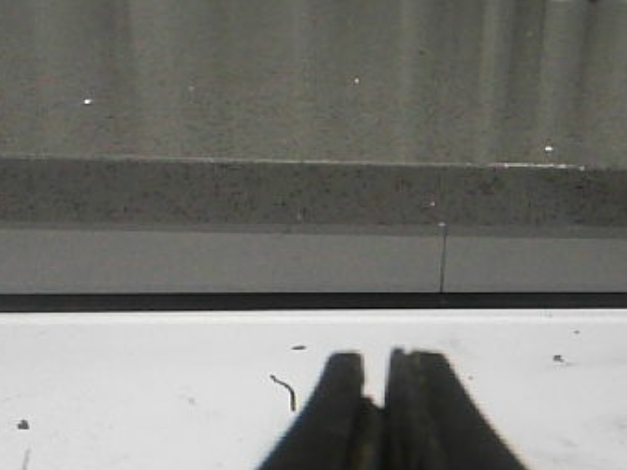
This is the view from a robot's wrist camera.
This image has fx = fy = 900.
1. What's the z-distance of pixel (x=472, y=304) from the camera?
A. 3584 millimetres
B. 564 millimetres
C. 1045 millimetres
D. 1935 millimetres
B
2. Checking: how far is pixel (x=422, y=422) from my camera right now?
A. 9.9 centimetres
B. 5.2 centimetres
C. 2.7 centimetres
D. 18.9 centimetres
A
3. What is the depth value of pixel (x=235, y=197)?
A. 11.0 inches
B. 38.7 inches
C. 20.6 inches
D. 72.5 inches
C
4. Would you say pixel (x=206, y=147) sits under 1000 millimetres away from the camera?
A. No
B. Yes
B
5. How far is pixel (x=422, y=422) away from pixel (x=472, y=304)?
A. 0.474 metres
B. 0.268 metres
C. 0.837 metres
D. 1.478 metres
A
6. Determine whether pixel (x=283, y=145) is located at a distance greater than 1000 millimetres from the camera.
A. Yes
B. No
B
